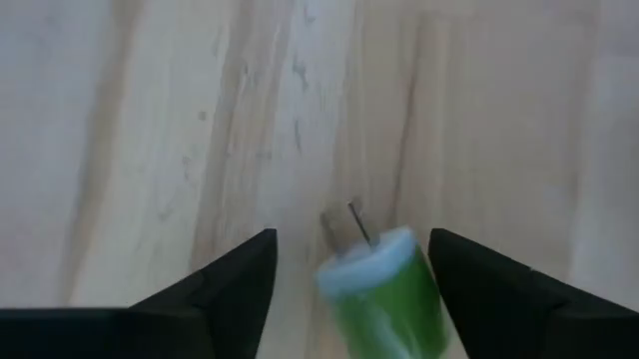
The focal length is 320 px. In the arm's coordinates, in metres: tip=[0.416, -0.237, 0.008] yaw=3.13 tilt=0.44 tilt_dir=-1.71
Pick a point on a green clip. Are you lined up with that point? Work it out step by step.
Green clip: at (384, 293)
Where the gripper would land: (351, 238)
Gap right in the picture ≈ 0.007 m
Gap up in the picture ≈ -0.014 m
Picture right, in the arm's axes = (cos(yaw), sin(yaw)) = (cos(3.13), sin(3.13)) = (-1.000, 0.012)
Picture up, in the arm's axes = (-sin(yaw), cos(yaw)) = (-0.012, -1.000)
Move = gap right · picture right + gap up · picture up = 0.007 · (-1.000, 0.012) + (-0.014) · (-0.012, -1.000) = (-0.007, 0.014) m
Goal = tip + move = (0.416, -0.237) + (-0.007, 0.014) = (0.409, -0.223) m
Distance to move = √((-0.007)² + 0.014²) = 0.016 m
Lined up (within 0.02 m)? 0.016 < 0.02, so yes
